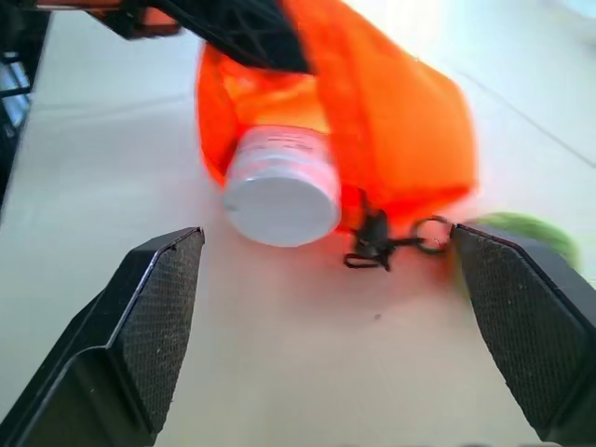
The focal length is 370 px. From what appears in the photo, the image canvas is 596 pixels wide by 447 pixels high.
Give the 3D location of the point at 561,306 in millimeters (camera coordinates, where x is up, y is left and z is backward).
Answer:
(-14, -45, -62)

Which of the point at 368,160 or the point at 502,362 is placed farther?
the point at 368,160

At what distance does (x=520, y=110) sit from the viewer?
0.319 m

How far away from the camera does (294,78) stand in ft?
0.523

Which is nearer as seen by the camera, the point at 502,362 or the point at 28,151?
the point at 502,362

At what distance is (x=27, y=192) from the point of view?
0.203m

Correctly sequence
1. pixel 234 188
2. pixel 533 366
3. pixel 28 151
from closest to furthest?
1. pixel 533 366
2. pixel 234 188
3. pixel 28 151

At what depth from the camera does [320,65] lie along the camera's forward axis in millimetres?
149

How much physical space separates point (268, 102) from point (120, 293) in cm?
11.5

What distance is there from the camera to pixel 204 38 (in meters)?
0.155

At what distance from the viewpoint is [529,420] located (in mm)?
68

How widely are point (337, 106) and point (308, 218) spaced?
0.160 feet

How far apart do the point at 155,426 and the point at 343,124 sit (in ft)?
0.417

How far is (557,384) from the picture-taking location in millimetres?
63

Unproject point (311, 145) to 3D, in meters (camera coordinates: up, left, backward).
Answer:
(0.031, -0.006, -0.149)

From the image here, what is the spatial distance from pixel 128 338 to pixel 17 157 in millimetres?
225

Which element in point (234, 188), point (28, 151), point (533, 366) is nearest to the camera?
point (533, 366)

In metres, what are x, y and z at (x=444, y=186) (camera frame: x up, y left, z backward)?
(0.017, -0.069, -0.171)

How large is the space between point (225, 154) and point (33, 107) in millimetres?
191

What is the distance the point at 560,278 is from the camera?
66mm

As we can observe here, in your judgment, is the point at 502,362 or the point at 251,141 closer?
the point at 502,362

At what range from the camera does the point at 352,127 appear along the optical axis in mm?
155

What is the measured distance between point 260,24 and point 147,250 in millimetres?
114
